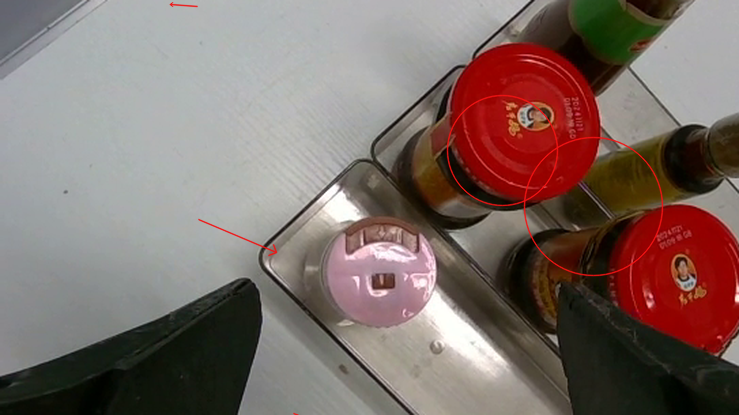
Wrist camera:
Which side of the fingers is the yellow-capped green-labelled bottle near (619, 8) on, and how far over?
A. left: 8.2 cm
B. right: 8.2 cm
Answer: B. right: 8.2 cm
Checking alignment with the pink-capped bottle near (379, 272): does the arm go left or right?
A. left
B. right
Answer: A. left
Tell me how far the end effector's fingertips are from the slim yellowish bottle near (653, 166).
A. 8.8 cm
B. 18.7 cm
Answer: B. 18.7 cm
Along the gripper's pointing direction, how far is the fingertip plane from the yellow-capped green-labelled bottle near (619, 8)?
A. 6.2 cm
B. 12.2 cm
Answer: B. 12.2 cm
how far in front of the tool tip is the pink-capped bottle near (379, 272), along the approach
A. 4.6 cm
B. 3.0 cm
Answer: A. 4.6 cm
